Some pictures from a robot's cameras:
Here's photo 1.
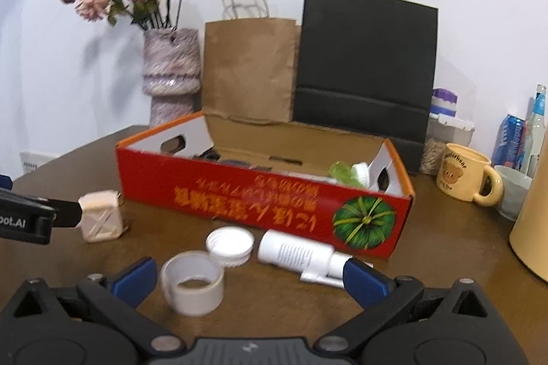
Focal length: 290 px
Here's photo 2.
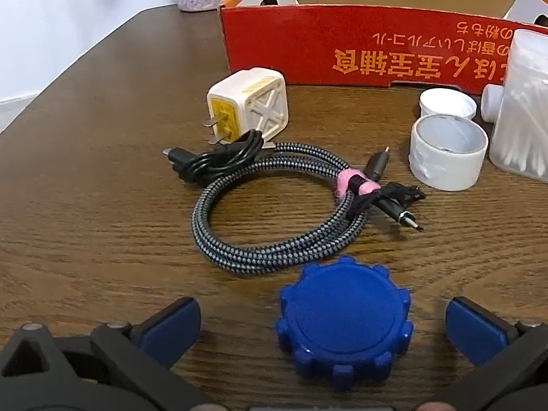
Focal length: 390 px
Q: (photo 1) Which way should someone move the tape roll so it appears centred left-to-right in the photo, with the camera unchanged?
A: right
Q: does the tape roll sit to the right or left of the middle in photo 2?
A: right
